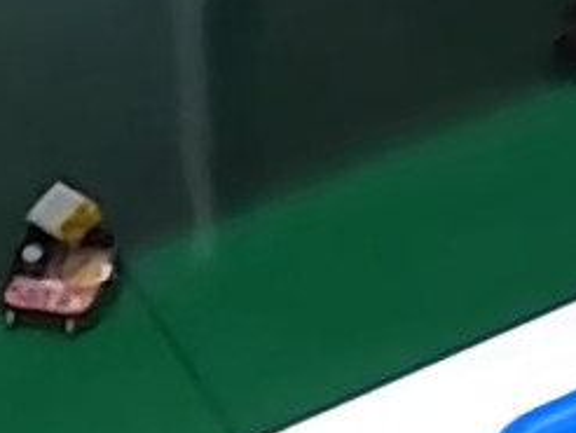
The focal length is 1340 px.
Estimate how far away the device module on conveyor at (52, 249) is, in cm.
47.8
